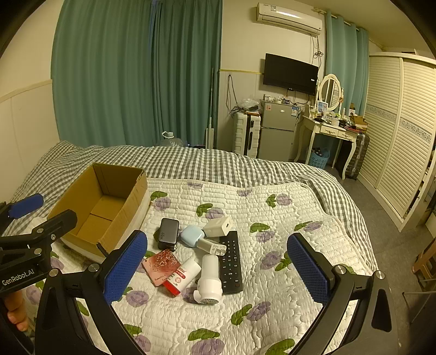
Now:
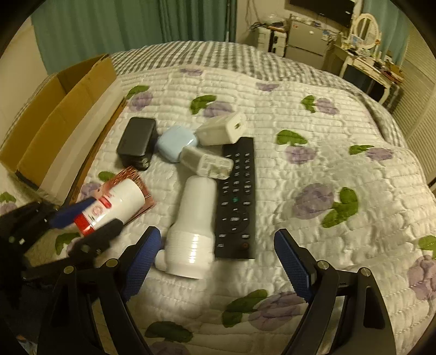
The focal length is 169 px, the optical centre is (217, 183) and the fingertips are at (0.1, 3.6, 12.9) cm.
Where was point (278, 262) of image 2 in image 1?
[256, 291]
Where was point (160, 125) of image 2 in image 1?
[179, 223]
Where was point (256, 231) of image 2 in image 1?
[242, 279]
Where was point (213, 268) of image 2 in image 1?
[222, 298]
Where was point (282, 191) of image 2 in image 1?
[254, 258]
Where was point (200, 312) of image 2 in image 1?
[218, 320]
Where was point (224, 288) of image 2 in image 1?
[229, 307]
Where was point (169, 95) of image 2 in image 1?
[183, 203]
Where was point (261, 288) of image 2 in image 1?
[248, 303]
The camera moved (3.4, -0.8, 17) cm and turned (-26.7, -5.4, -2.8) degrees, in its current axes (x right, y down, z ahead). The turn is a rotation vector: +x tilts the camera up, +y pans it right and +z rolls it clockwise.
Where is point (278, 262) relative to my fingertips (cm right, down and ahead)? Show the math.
Match in image 1: (256, 291)
Lens distortion: too large to triangulate
Depth ≈ 13.1 cm
Right of the camera ≈ 5.5 cm
Down from the camera ≈ 7.0 cm
Offset = (right, down, depth) - fingertips = (5.5, 7.0, 13.1) - (0.1, 3.6, 12.9) = (5.4, 3.4, 0.2) cm
If I closed now, would that point be between the fingertips? no
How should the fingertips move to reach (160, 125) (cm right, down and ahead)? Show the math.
Match in image 1: (179, 223)
Lens distortion: too large to triangulate
Depth ≈ 24.0 cm
Right of the camera ≈ -8.8 cm
Down from the camera ≈ -9.0 cm
Offset = (right, down, depth) - fingertips = (-8.8, -9.0, 24.0) - (0.1, 3.6, 12.9) = (-8.9, -12.6, 11.1) cm
If I closed now, would that point be between the fingertips? no
